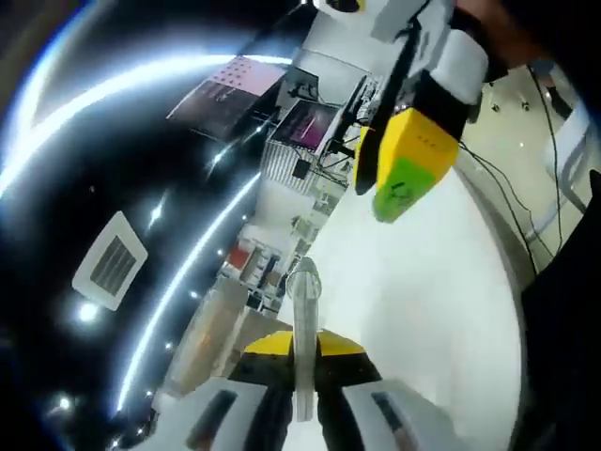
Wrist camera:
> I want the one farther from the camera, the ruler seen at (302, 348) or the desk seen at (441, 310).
The desk
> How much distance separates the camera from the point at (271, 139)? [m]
0.772 metres
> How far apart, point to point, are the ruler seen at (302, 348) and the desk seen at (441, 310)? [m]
0.103 metres
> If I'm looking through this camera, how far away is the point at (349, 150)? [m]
0.841 metres
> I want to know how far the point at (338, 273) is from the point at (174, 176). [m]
3.059 metres
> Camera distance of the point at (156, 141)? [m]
1.774 metres
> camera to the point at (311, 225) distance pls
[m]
4.133 metres
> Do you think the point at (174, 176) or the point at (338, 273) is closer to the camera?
The point at (338, 273)
